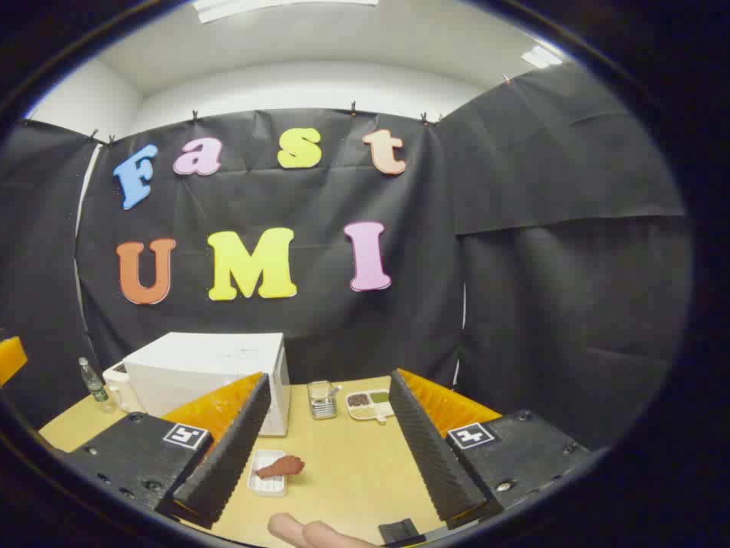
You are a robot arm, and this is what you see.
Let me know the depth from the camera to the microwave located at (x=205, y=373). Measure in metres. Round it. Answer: Roughly 0.40 metres from the viewpoint.
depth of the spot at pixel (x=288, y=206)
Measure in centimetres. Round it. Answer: 93 centimetres, roughly.
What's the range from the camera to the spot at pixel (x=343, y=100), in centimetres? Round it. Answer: Maybe 101 centimetres.
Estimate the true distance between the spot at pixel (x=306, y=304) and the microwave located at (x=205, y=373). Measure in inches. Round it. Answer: About 21 inches apart.
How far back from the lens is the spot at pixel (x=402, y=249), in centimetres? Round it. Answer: Roughly 103 centimetres.
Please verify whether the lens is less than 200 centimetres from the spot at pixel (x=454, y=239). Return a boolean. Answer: True
